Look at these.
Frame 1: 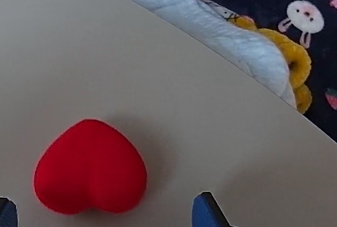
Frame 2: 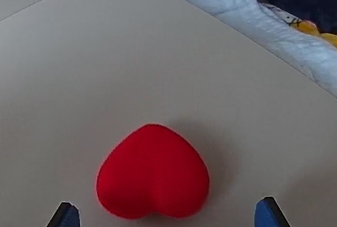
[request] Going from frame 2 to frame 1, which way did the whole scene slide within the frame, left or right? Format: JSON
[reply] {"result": "left"}
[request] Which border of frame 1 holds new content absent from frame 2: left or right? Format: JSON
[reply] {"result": "right"}
